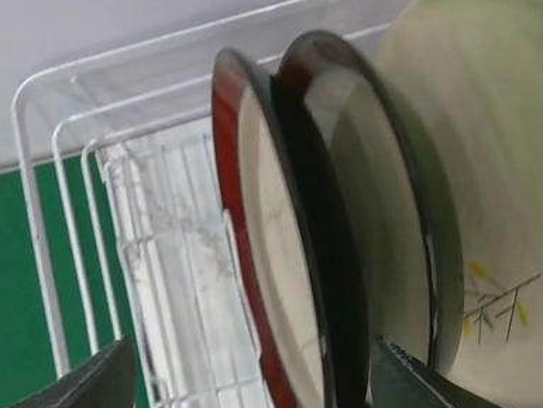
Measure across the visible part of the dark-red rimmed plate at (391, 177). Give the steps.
Physical size ≈ 14.3 cm
Opposite edges: (325, 32), (449, 367)
Size in the image = √((449 - 325)² + (367 - 32)²) = 357 px
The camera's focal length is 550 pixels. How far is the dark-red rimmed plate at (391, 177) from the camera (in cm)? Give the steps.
Depth = focal length · physical size / size in the image = 550 · 14.3 / 357 = 22.0 cm
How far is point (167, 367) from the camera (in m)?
0.383
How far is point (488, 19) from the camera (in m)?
0.227
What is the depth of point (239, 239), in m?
0.348
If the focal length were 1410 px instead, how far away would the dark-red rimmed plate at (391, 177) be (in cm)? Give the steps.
Depth = focal length · physical size / size in the image = 1410 · 14.3 / 357 = 56.5 cm
